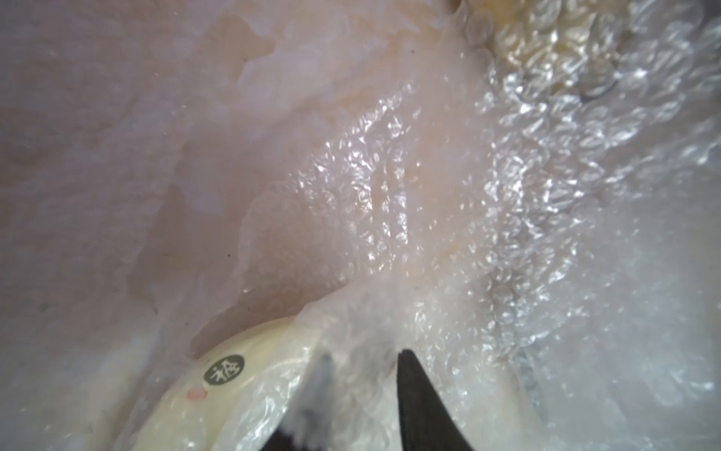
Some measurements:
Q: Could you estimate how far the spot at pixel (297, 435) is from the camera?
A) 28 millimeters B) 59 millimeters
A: B
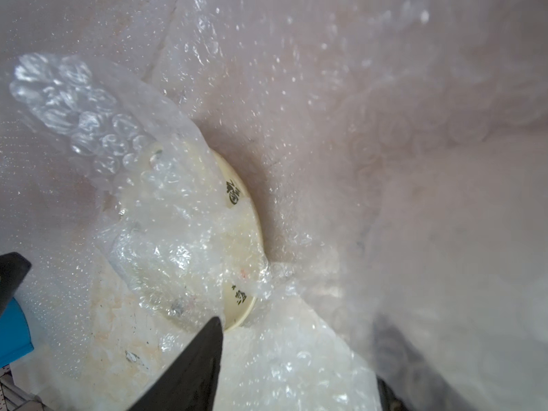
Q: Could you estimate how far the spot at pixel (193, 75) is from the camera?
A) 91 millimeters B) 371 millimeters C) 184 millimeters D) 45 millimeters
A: C
